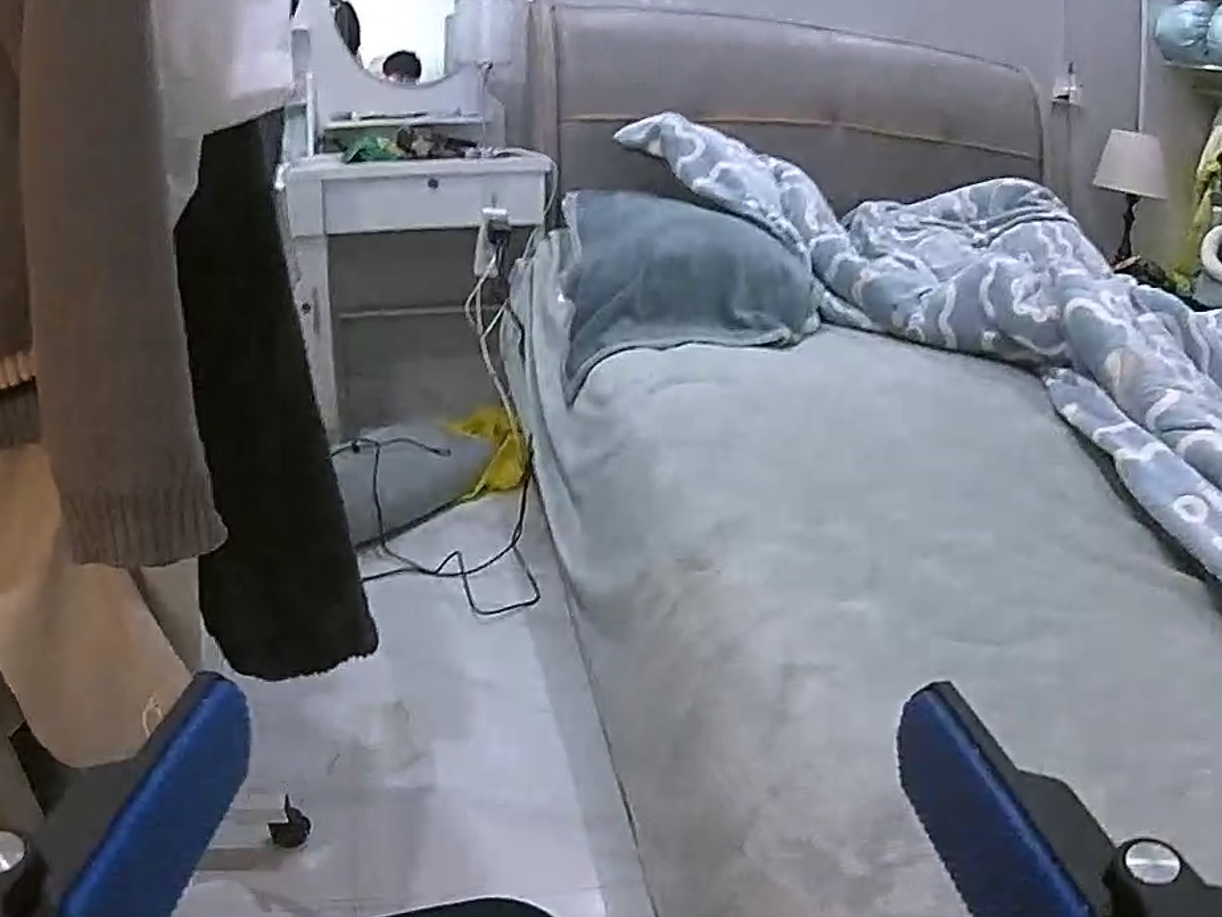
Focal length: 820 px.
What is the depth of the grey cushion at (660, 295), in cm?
133.0
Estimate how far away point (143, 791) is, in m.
0.08
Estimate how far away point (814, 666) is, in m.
0.52
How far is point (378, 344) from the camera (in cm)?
200.9
